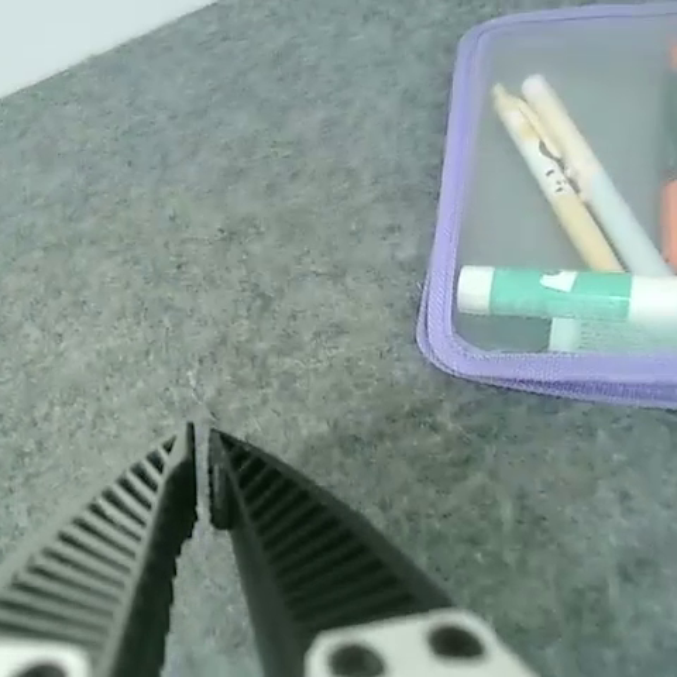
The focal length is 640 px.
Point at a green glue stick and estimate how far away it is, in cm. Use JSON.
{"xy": [519, 292], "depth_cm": 26.1}
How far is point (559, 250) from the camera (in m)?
0.278
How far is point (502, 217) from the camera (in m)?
0.296
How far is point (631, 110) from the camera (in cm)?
31.1
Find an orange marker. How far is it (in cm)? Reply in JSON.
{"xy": [676, 161], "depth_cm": 28.9}
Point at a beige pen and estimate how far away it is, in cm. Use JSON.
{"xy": [545, 162], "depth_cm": 30.6}
